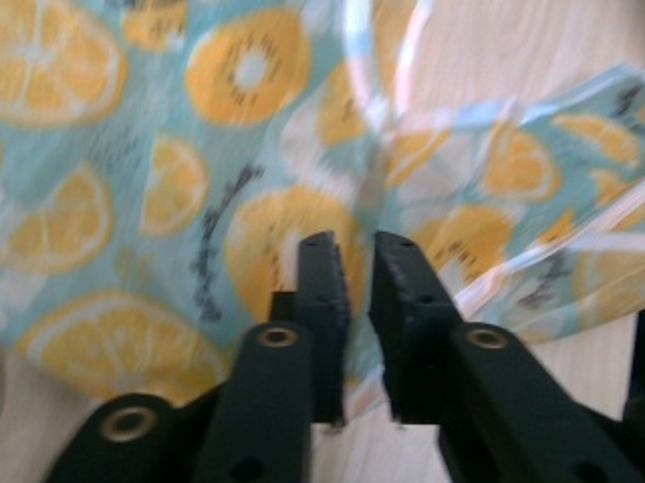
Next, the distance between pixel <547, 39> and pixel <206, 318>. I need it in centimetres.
17.6 cm
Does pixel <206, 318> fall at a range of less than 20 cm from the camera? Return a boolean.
True
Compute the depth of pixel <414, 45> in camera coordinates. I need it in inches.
6.8 in
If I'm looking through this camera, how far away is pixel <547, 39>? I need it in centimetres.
18.3 cm
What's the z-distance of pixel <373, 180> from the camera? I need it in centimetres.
14.0 cm
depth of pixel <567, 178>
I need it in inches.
5.9 in
